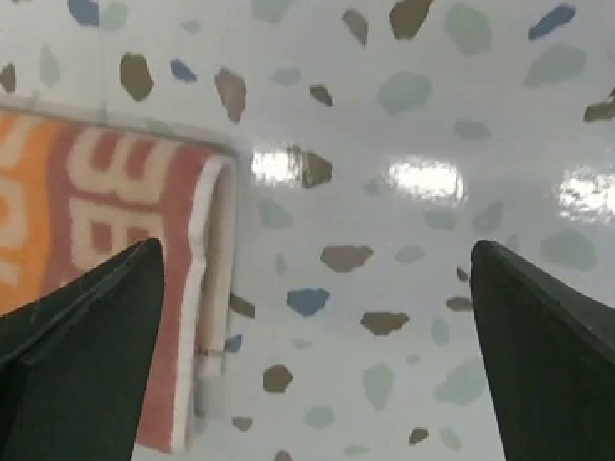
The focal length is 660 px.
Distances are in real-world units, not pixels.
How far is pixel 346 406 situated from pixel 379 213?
89 mm

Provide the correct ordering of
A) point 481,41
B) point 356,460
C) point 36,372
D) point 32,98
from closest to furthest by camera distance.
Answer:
point 36,372 < point 481,41 < point 32,98 < point 356,460

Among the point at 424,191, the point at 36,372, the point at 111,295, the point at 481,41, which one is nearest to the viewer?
the point at 36,372

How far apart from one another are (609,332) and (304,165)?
0.171 metres

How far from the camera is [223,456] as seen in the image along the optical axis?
316 mm

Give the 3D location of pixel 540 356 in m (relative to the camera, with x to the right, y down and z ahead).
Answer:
(0.036, 0.020, 0.104)

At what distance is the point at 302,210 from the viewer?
25.9cm

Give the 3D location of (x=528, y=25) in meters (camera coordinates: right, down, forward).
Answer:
(0.073, -0.068, 0.212)

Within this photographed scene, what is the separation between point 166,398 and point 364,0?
180mm

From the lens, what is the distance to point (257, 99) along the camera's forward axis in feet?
0.813

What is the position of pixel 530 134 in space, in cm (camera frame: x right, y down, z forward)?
(7.7, -3.3, 22.5)

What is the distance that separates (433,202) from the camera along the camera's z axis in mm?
243

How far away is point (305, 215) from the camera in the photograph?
0.259 meters

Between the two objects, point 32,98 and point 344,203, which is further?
point 32,98

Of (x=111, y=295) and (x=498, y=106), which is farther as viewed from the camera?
(x=498, y=106)

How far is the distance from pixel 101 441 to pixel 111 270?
0.097 feet

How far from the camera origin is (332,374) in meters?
0.283

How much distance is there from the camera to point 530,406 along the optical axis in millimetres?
110

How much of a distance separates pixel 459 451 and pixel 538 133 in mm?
138

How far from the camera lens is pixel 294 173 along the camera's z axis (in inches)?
10.02

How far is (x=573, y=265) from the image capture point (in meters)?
0.237

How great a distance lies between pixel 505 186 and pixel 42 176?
0.176 m
